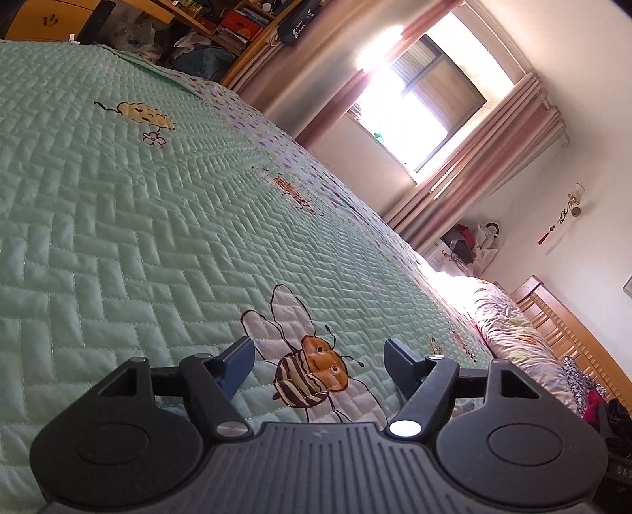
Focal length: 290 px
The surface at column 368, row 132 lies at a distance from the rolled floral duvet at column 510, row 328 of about 1.77 m.
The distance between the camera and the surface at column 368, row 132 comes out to 2.15 m.
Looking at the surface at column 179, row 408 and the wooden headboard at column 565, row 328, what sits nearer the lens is the surface at column 179, row 408.
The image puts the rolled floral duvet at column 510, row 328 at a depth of 1.18 m.
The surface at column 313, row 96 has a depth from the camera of 1.86 m.
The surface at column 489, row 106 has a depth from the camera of 2.33 m.
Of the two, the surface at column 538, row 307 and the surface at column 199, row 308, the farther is the surface at column 538, row 307.
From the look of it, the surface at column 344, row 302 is 0.34 m from the camera.
